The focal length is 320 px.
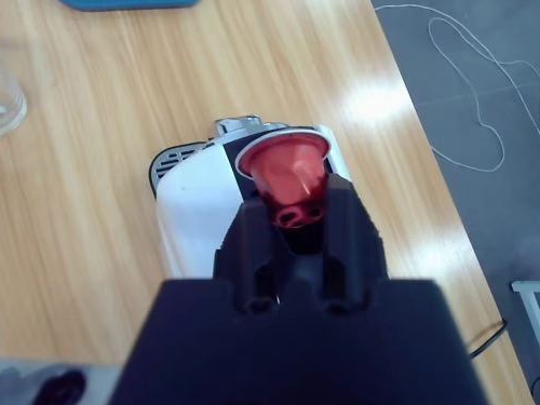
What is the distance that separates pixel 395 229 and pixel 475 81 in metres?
1.903

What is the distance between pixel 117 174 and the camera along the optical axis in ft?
1.077

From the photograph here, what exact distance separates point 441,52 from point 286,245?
6.900ft

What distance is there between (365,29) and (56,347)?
21.95 inches

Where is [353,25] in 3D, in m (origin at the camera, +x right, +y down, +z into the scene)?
(0.130, -0.275, 0.490)

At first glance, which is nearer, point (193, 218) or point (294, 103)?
point (193, 218)

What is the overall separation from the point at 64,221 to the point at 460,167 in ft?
5.779

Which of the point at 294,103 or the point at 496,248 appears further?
the point at 496,248

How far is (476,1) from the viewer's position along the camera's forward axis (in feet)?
6.656

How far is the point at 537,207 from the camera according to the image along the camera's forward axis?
1743 millimetres

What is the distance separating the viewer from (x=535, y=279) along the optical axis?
5.269 feet

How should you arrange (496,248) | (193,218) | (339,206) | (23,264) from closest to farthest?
(339,206), (193,218), (23,264), (496,248)

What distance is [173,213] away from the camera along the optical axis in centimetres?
15.3

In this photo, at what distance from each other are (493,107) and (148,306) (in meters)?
2.193

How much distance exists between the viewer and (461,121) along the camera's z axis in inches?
66.35

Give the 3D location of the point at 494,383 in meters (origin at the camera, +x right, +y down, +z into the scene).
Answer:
(0.312, 0.254, 0.417)

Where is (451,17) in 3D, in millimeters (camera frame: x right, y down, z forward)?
(1119, -1140, 1886)

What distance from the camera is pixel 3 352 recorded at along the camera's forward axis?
0.268 metres

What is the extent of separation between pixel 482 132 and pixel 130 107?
6.386 feet

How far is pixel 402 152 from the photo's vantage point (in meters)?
0.463

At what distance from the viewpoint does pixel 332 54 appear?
1.515 feet

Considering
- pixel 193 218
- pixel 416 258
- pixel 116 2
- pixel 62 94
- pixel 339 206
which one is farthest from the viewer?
pixel 416 258

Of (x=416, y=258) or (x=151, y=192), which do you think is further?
(x=416, y=258)
